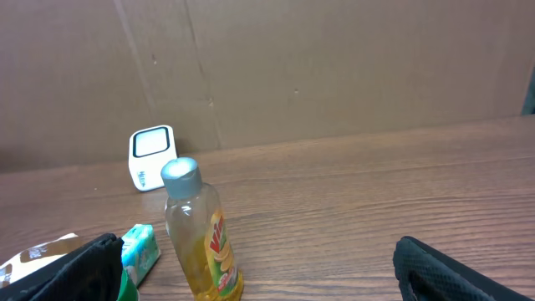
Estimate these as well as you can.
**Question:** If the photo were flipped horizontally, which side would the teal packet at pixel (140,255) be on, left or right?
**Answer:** right

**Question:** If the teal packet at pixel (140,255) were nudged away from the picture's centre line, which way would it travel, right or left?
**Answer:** left

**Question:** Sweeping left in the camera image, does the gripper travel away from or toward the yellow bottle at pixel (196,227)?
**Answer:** toward

